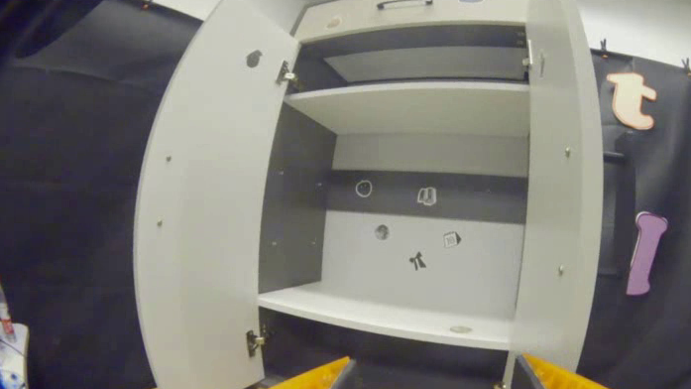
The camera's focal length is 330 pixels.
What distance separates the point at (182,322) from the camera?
About 39.1 cm.
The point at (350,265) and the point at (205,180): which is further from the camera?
The point at (350,265).
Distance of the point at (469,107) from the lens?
About 54.5 cm.
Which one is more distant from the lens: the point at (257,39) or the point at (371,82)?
The point at (371,82).
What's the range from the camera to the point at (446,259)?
About 67.3 cm.
